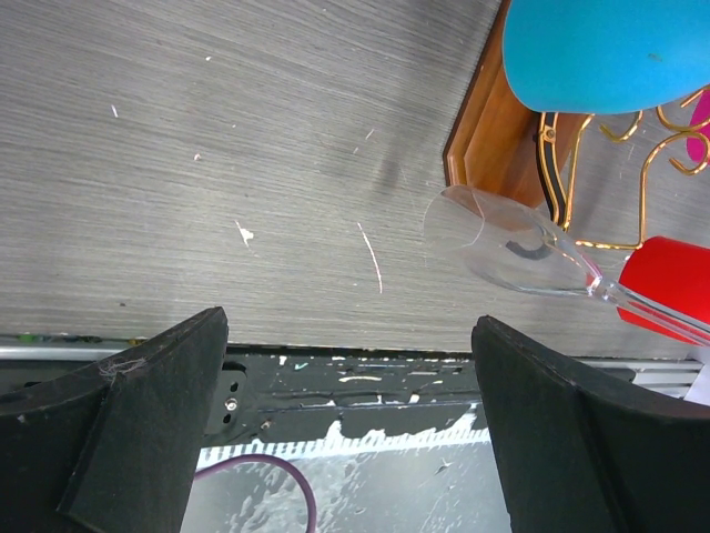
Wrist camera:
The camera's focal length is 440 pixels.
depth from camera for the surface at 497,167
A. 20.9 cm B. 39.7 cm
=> B
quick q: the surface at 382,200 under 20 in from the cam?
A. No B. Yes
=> B
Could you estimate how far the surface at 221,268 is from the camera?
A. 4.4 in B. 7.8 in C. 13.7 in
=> C
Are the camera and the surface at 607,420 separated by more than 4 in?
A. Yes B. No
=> B
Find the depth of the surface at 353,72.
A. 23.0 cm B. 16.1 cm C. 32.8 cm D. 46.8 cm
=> C
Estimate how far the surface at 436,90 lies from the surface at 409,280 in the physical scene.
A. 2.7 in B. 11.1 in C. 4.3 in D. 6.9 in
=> D
